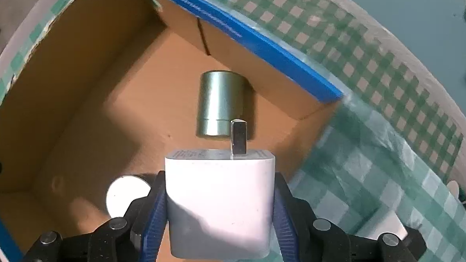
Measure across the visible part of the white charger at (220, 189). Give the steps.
Real span ≈ 4.6 cm
Opposite edges: (166, 191), (273, 188)
Span in the image = √((273 - 166)² + (191 - 188)²) = 107 px
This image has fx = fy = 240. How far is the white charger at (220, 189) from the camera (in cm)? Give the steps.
Depth = focal length × real span / span in the image = 240 × 4.6 / 107 = 10.3 cm
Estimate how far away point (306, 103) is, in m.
0.192
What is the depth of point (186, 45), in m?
0.276
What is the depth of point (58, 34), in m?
0.177
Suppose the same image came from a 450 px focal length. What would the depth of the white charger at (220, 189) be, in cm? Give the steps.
Depth = focal length × real span / span in the image = 450 × 4.6 / 107 = 19.3 cm
